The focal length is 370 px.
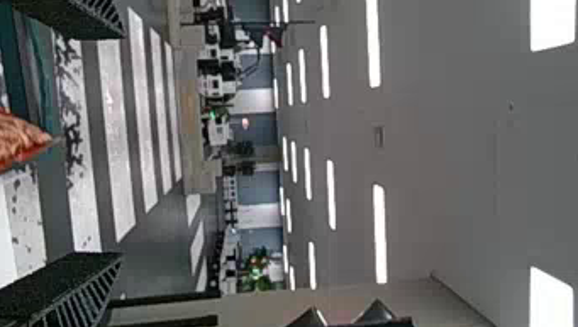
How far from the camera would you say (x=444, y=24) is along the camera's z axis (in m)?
2.824

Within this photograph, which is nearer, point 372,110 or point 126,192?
point 126,192

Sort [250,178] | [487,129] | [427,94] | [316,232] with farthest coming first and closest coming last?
1. [250,178]
2. [316,232]
3. [427,94]
4. [487,129]

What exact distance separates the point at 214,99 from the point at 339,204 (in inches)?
207.15

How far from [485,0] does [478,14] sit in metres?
0.098

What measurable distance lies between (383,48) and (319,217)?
15.176 ft

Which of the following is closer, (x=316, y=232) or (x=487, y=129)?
(x=487, y=129)

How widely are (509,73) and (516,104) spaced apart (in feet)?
0.616

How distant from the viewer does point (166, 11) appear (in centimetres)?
580.0

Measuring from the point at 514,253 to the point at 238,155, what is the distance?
1213.8 centimetres

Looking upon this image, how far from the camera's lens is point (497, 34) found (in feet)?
7.470

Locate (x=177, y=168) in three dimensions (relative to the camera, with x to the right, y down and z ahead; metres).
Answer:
(-1.836, 0.083, 5.912)

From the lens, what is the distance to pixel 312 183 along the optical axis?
8.309 m

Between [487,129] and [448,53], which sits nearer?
[487,129]

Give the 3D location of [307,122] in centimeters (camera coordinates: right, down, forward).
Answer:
(41.5, -95.0, 857.0)

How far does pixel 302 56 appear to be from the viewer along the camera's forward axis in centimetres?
854.3

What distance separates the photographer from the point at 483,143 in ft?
8.169

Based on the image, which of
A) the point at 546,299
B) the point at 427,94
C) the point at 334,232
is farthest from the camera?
the point at 334,232

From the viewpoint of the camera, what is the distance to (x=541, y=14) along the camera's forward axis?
6.373ft

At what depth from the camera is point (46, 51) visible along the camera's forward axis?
201.4cm

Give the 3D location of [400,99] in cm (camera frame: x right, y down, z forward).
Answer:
(108.8, -63.5, 365.9)

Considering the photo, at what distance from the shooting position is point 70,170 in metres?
2.288

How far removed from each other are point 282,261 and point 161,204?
9497 millimetres
